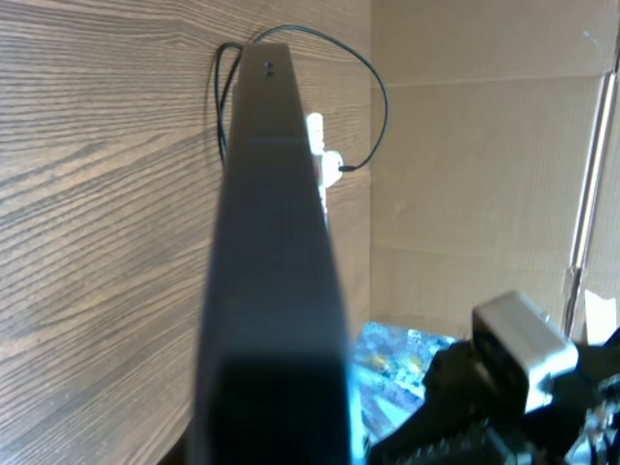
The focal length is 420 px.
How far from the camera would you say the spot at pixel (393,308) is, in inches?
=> 43.6 inches
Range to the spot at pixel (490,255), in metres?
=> 0.971 metres
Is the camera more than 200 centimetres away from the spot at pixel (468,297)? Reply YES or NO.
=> NO
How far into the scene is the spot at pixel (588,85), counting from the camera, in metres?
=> 0.812 metres
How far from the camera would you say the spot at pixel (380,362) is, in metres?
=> 1.183 metres
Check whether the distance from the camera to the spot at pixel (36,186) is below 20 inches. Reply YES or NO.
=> YES
